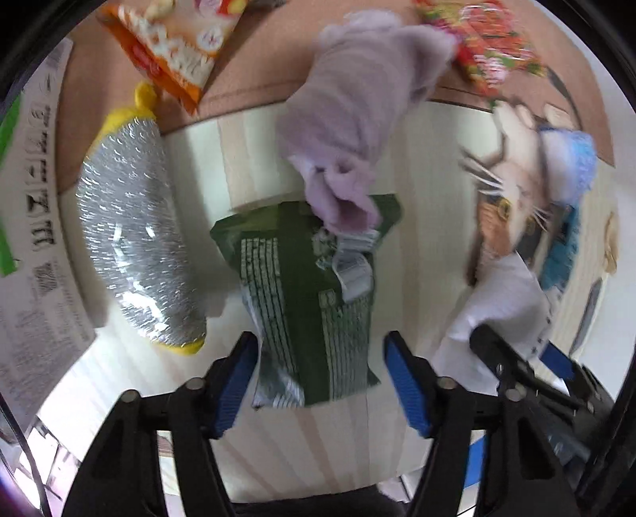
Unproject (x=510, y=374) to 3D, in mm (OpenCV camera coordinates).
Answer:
(120, 65, 108)

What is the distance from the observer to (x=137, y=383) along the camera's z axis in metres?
0.129

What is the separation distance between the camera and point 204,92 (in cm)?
8.4

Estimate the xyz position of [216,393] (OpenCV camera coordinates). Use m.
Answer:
(-0.034, 0.041, 0.068)

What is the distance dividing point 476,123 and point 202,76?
15.7 cm

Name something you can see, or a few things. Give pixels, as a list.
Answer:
- green snack packet (314,302)
- lilac cloth roll (358,111)
- orange snack bag (179,44)
- white packet (501,310)

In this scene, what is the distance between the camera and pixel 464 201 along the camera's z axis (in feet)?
0.405

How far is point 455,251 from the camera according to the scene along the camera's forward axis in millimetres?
133

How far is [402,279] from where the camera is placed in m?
0.133

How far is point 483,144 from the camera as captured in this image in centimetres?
11.3

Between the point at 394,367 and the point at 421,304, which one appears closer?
the point at 394,367

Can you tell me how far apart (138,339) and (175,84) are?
146 millimetres

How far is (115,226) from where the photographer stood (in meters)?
0.066

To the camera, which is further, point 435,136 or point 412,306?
point 412,306

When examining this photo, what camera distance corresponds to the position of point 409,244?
127mm

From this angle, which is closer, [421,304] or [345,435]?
[421,304]

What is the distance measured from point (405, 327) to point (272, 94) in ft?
0.496

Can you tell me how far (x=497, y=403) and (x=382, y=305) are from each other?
86 millimetres
